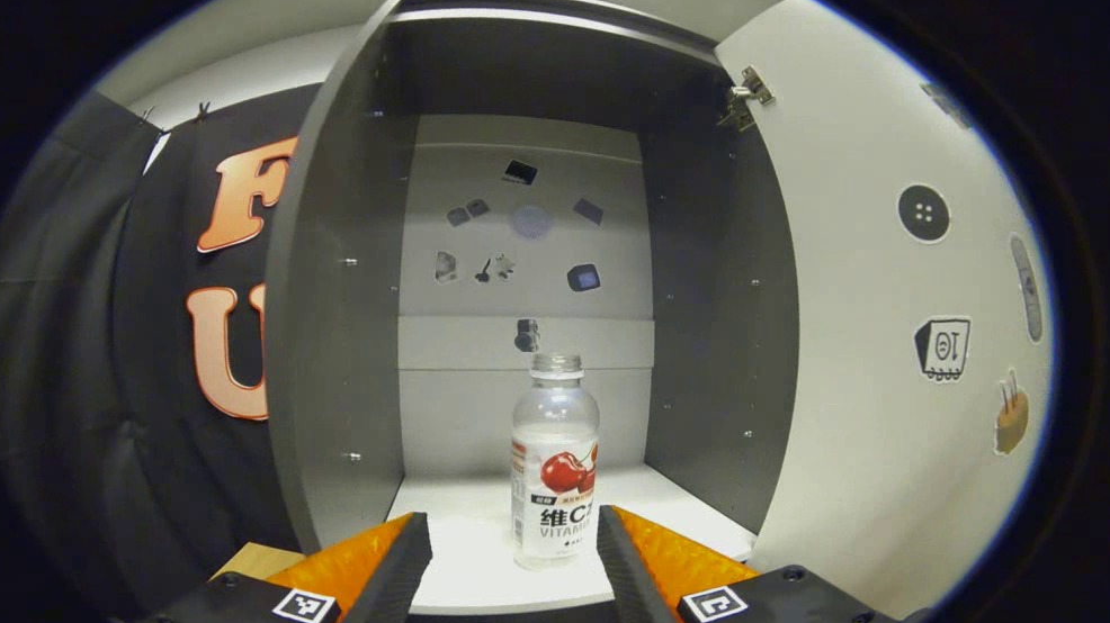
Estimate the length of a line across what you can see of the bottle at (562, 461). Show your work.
Real size ≈ 5.8 cm
Opposite edges: (511, 460), (594, 463)
Size in the image = √((594 − 511)² + (463 − 460)²) = 83 px
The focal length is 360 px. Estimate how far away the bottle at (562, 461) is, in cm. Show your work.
Depth = focal length × real size ÷ size in the image = 360 × 5.8 ÷ 83 = 25.2 cm
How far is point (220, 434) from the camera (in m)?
0.591
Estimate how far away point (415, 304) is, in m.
0.454
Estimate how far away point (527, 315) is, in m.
0.468
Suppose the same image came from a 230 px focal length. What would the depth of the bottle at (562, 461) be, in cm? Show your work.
Depth = focal length × real size ÷ size in the image = 230 × 5.8 ÷ 83 = 16.1 cm
